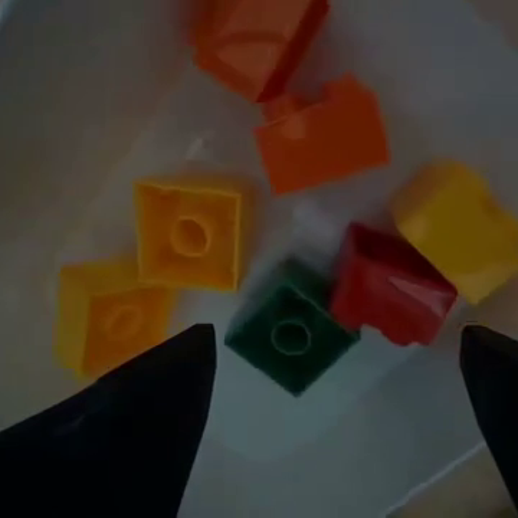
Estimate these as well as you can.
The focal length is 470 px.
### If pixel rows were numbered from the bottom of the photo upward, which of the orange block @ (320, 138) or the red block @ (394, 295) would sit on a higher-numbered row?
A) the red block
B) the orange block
B)

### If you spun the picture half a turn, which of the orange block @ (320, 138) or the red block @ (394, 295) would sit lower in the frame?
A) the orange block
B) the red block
A)

